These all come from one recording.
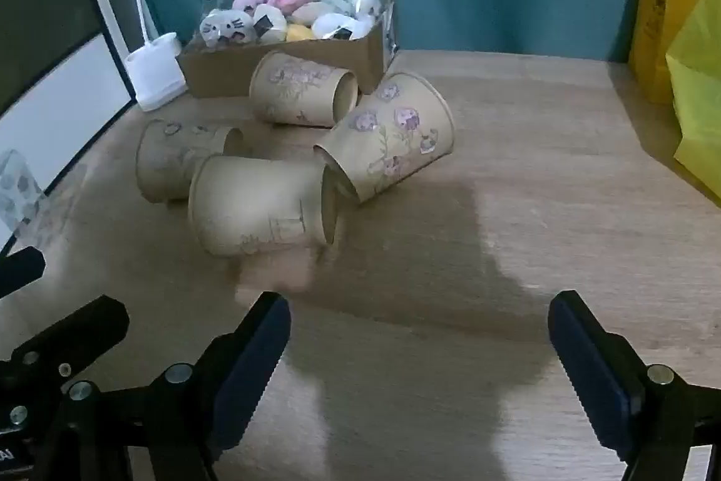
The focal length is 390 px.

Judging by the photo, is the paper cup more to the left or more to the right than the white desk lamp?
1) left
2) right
2) right
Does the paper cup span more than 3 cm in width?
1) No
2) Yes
2) Yes
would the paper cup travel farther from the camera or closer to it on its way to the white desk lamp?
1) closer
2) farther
2) farther
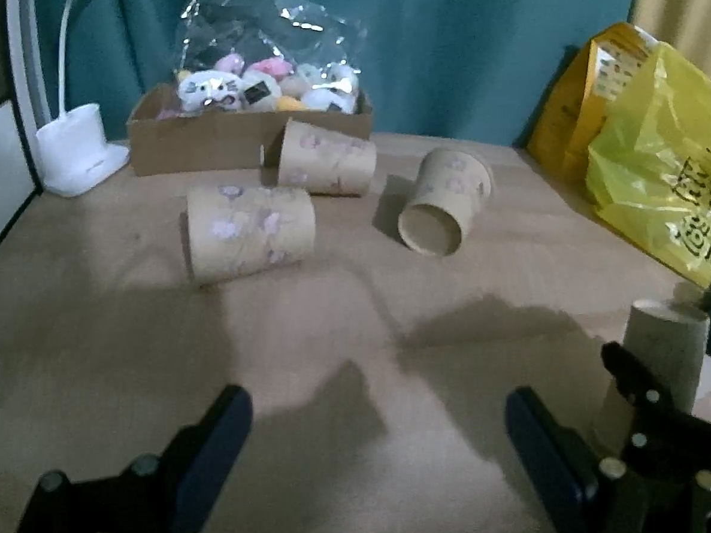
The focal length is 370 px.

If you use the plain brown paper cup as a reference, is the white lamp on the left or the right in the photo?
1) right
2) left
2) left
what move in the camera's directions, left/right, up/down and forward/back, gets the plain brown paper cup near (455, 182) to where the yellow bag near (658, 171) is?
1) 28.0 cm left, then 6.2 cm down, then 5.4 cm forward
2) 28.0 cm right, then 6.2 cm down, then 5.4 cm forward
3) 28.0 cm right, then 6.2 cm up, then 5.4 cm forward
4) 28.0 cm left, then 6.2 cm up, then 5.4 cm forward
3) 28.0 cm right, then 6.2 cm up, then 5.4 cm forward
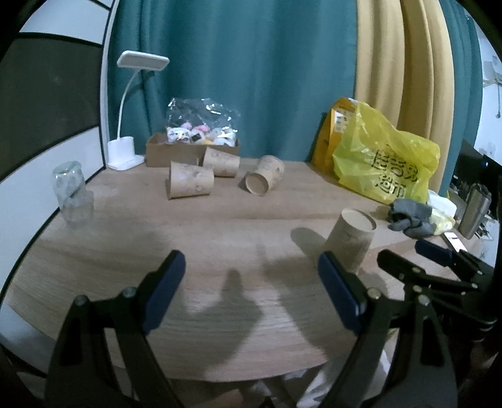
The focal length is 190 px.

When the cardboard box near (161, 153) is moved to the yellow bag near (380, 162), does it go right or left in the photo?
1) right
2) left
1) right
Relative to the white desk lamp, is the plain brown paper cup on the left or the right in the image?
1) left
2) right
2) right
